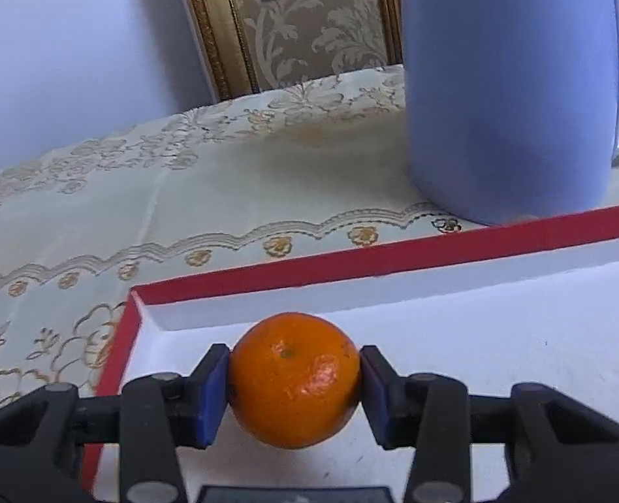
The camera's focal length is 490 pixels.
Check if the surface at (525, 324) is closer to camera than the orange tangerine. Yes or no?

no

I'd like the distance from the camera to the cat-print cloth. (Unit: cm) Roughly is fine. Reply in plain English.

There isn't a cat-print cloth in this view.

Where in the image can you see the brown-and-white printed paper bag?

This image doesn't seem to have a brown-and-white printed paper bag in it.

